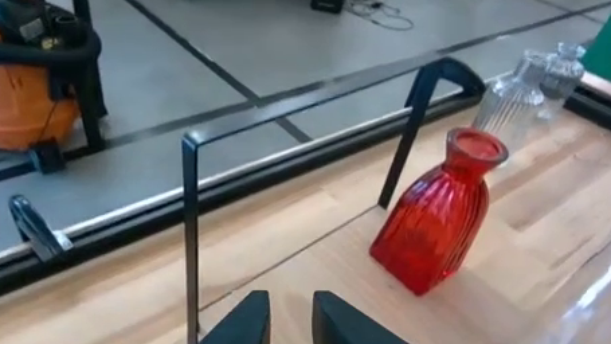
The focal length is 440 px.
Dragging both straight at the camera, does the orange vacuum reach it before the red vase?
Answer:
No.
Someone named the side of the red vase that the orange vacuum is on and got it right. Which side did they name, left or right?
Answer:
Left.
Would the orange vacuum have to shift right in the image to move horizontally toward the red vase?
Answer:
Yes.
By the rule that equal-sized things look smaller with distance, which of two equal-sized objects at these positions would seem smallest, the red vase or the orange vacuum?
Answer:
The orange vacuum.
